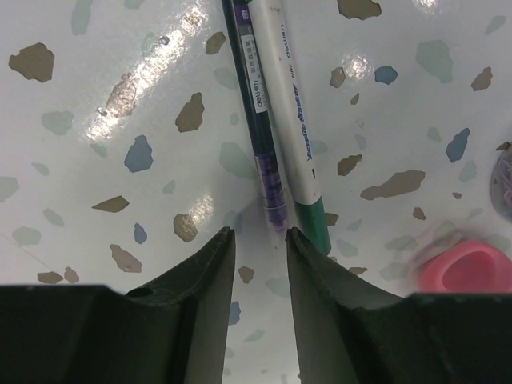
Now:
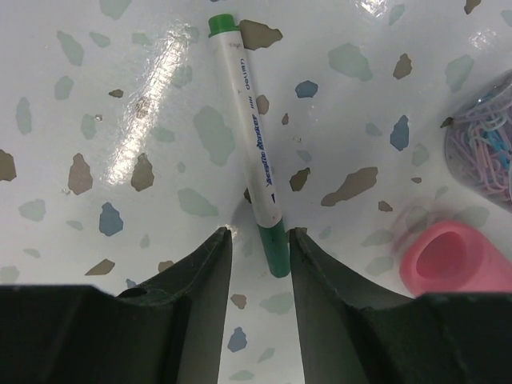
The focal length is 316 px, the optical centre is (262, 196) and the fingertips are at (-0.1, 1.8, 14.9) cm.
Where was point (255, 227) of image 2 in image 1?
[291, 200]
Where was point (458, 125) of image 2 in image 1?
out of view
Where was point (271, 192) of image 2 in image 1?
[311, 167]
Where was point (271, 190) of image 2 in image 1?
[311, 164]
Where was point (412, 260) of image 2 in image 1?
[439, 272]
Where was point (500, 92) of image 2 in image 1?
out of view
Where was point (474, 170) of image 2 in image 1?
out of view
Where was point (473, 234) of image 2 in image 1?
[504, 259]
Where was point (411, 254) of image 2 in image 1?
[439, 265]
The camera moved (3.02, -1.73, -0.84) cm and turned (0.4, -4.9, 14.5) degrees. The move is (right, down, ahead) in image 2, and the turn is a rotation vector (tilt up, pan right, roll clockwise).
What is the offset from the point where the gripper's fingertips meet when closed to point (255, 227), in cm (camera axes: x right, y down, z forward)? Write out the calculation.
Same point in image 1: (291, 200)
Lens distortion: small
Corrected for the turn = (291, 200) rotated by (-0.4, 4.9, -14.5) degrees = (319, 191)
Shift in x = 319 − 255 = 64 px
Pixels from centre = 319 − 262 = 57 px
Depth = (focal length × move right − pixels from centre × move ahead) / shift = (316 × 3.02 − 57 × (-0.84)) / 64 = (954.32 − (-47.88)) / 64 = 1002.2 / 64 = 15.7 cm
Right of the camera = (x − centre x) × depth / focal length = (255 − 262) × 15.7 / 316 = -0.3 cm
Down from the camera = (y − centre y) × depth / focal length = (227 − 196) × 15.7 / 316 = 1.5 cm
Offset = (right, down, depth) − fingertips = (-0.3, 1.5, 15.7) − (-0.1, 1.8, 14.9) = (-0.2, -0.3, 0.8) cm
Between the fingers? maybe
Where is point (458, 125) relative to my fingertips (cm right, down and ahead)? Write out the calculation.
Same point in image 1: out of view, so can't triangulate
Estimated depth ≈ 14.0 cm
Right of the camera = (x − centre x) × depth / focal length = (458 − 262) × 14.0 / 316 = 8.7 cm
Down from the camera = (y − centre y) × depth / focal length = (125 − 196) × 14.0 / 316 = -3.1 cm
Offset = (right, down, depth) − fingertips = (8.7, -3.1, 14.0) − (-0.1, 1.8, 14.9) = (8.8, -4.9, -0.9) cm
Between the fingers? no
